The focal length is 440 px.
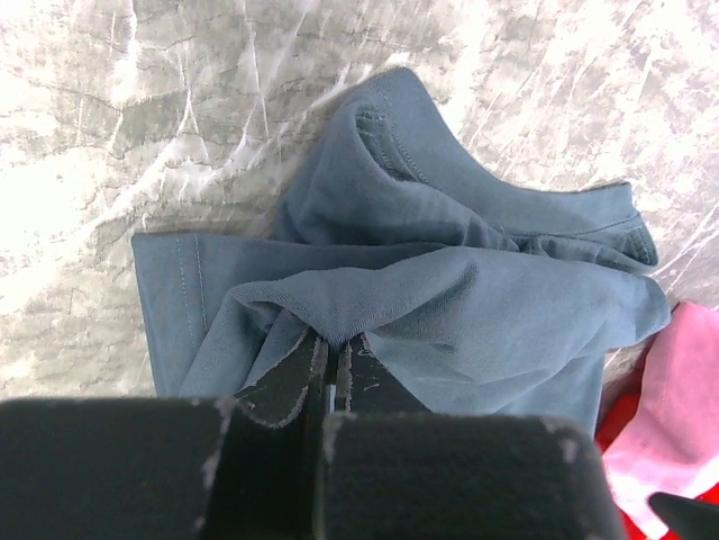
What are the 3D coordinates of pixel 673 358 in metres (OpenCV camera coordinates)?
(0.249, 0.067, 0.343)

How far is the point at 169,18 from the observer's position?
13.0 centimetres

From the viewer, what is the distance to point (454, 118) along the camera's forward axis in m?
0.19

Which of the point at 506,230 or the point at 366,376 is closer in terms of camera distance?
the point at 366,376

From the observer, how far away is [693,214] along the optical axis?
0.968 ft

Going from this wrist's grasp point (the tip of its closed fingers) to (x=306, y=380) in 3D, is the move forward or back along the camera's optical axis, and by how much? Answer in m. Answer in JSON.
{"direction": "back", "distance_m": 0.060}

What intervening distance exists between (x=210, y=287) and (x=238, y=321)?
20 millimetres

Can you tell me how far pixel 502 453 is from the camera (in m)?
0.03

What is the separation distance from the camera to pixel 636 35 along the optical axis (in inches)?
8.02

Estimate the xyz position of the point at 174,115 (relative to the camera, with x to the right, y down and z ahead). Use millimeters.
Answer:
(-60, -51, 143)

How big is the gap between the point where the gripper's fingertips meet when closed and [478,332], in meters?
0.05

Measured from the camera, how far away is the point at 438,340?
152 millimetres

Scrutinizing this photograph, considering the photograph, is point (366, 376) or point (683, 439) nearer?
point (366, 376)

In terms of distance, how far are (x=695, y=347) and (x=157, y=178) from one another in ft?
1.29

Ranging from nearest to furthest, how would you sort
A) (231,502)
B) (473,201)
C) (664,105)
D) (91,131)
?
(231,502) < (91,131) < (473,201) < (664,105)

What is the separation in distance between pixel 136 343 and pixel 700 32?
0.30 meters

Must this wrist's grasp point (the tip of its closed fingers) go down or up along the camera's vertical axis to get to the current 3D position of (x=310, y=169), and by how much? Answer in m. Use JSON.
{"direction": "up", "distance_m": 0.057}

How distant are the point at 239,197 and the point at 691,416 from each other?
35.5cm

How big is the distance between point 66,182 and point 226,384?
8.7 cm

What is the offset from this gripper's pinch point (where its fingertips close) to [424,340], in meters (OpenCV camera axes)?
(0.029, 0.006, 0.003)

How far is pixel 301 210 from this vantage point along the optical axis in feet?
0.56

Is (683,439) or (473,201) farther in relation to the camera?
(683,439)

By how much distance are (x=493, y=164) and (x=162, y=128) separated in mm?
142

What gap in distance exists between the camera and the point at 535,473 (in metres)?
0.03

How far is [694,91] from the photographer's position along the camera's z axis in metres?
0.24

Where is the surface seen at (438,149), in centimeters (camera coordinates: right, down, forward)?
(3.4, -5.2, 18.3)

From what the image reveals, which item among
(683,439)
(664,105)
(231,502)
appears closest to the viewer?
(231,502)
